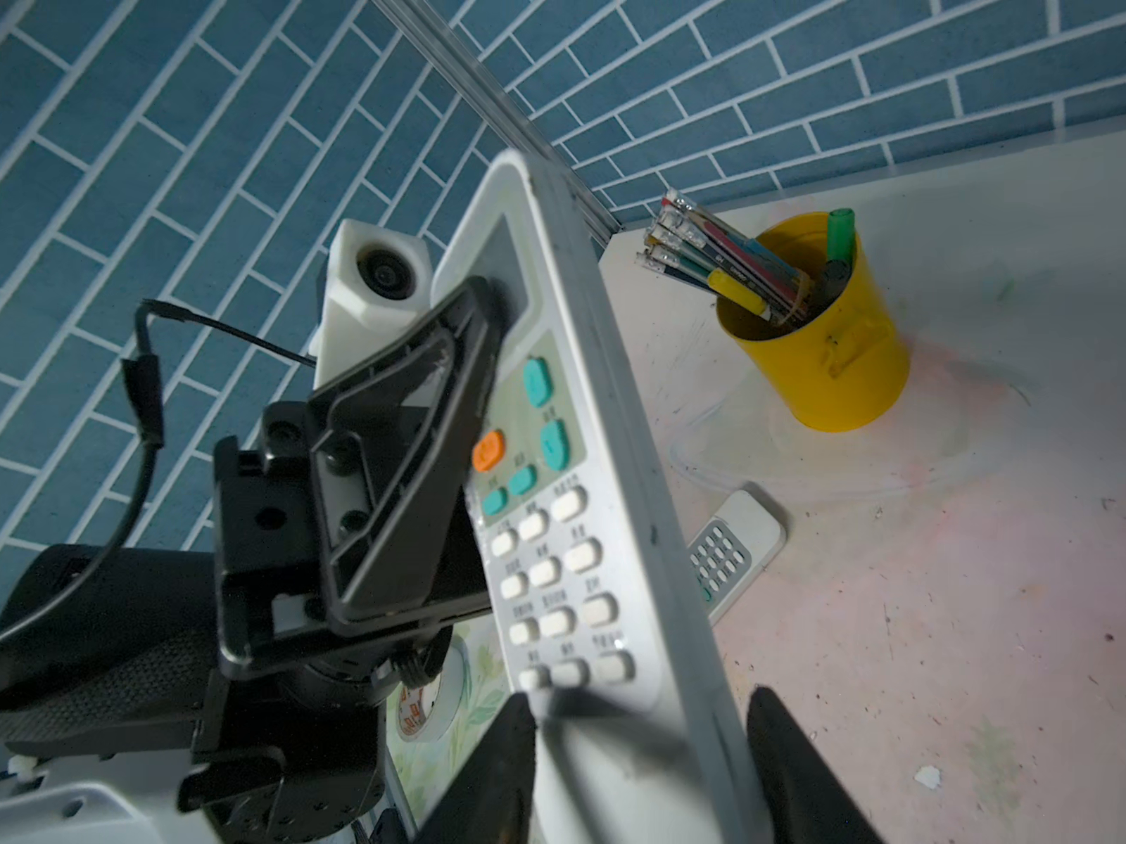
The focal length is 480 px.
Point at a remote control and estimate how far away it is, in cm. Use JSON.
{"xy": [741, 537], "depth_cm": 35.8}
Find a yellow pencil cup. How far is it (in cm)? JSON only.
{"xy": [834, 367], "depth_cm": 29.7}
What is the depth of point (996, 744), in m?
0.237
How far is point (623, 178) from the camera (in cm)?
67.3
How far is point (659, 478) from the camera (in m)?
0.084
